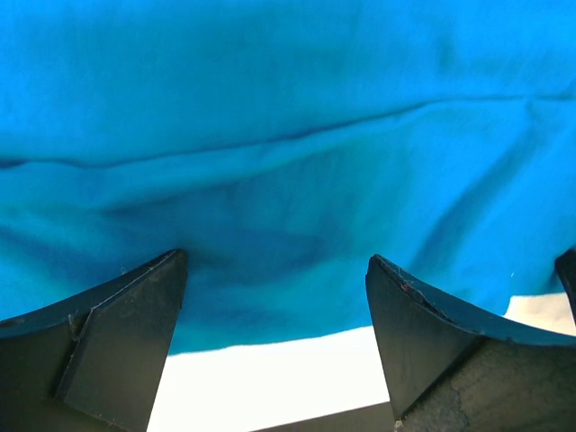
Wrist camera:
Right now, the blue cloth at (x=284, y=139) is 2.0 inches from the gripper tips.
